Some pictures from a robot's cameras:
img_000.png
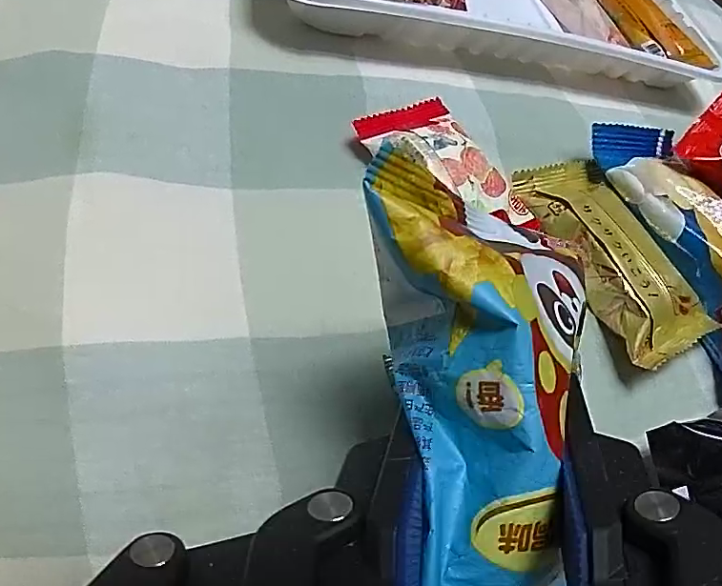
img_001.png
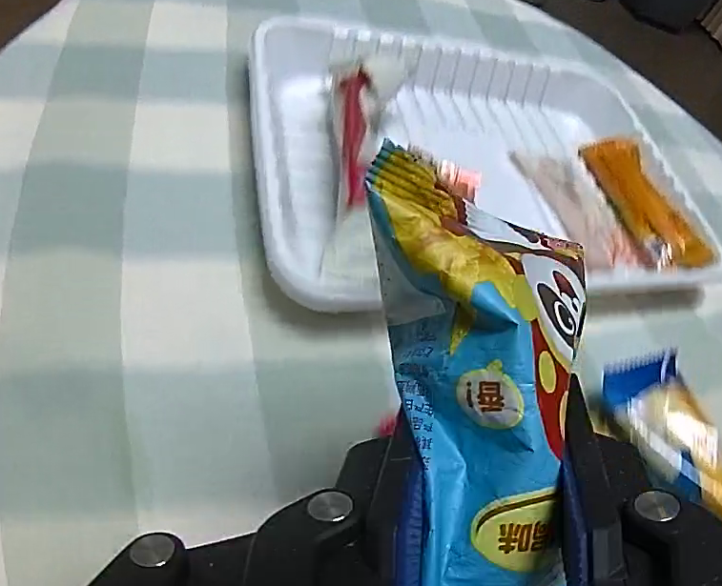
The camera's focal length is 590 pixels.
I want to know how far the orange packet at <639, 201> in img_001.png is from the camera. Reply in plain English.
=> The distance from the camera to the orange packet at <639, 201> in img_001.png is 13.7 inches.
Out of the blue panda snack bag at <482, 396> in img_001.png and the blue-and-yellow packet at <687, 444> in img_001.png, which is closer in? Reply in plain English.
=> Of the blue panda snack bag at <482, 396> in img_001.png and the blue-and-yellow packet at <687, 444> in img_001.png, the one in front from the camera's view is the blue panda snack bag.
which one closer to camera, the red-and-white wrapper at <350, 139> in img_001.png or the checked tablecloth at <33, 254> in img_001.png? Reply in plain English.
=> Between the red-and-white wrapper at <350, 139> in img_001.png and the checked tablecloth at <33, 254> in img_001.png, the one more in the foreground is the checked tablecloth.
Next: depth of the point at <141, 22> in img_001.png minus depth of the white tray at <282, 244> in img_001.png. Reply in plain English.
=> The point at <141, 22> in img_001.png is farther from the camera than the white tray at <282, 244> in img_001.png by 4.0 inches.
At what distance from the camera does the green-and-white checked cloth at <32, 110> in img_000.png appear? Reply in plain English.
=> The green-and-white checked cloth at <32, 110> in img_000.png sits 7.0 inches from the camera.
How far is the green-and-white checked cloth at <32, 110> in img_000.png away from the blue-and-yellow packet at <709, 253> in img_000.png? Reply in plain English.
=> Measured in 3D, the distance from the green-and-white checked cloth at <32, 110> in img_000.png to the blue-and-yellow packet at <709, 253> in img_000.png is 10.1 inches.
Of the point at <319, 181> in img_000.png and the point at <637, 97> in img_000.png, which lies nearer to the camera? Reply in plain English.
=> Weighing the point at <319, 181> in img_000.png against the point at <637, 97> in img_000.png for camera distance, the nearer is the point at <319, 181> in img_000.png.
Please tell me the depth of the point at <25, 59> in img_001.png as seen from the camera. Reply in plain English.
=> The distance between the camera and the point at <25, 59> in img_001.png comes out to 11.6 inches.
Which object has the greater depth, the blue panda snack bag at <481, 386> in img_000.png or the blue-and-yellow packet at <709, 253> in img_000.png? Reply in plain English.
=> Ranking the blue panda snack bag at <481, 386> in img_000.png and the blue-and-yellow packet at <709, 253> in img_000.png by depth, the farther comes out as the blue-and-yellow packet.
